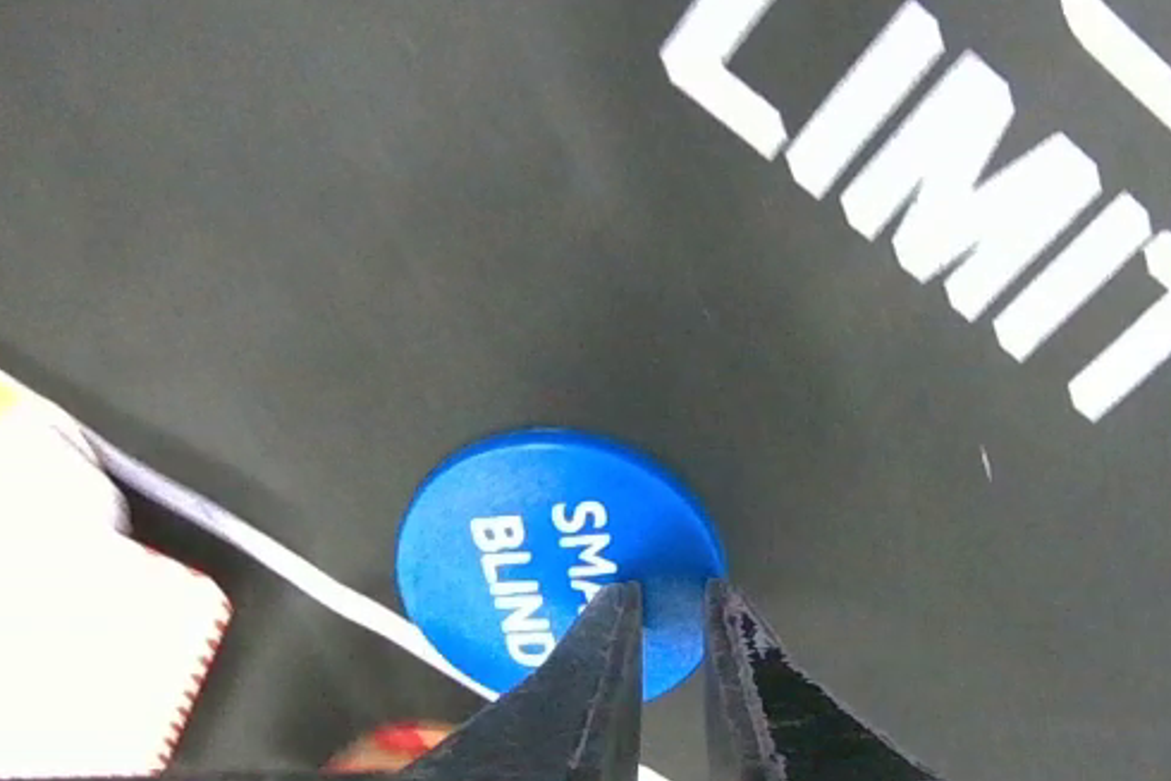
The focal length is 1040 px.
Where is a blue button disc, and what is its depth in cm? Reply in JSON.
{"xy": [553, 517], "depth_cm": 14.5}
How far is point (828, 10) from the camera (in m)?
0.11
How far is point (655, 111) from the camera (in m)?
0.12
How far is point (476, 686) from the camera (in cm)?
16.8
